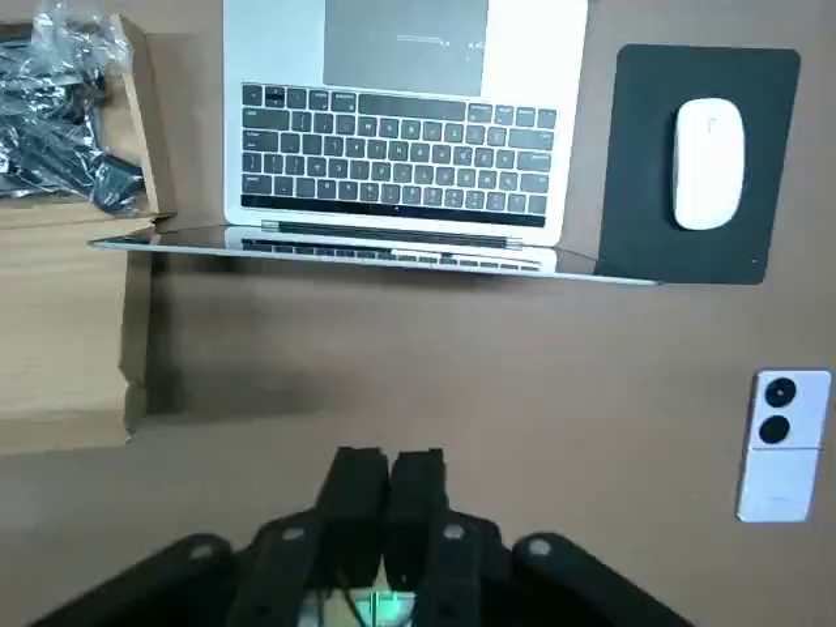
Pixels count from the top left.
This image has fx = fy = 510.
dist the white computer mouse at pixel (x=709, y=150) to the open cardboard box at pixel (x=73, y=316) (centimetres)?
54.3 cm.
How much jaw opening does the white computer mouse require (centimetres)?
6.1 cm.
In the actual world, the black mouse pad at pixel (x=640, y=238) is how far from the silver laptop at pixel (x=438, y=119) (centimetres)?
21.6 cm.
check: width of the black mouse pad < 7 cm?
No.
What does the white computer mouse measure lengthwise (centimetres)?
11.2 cm.
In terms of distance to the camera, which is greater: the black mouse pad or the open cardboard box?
The black mouse pad.
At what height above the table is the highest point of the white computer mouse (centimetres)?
2.5 cm.
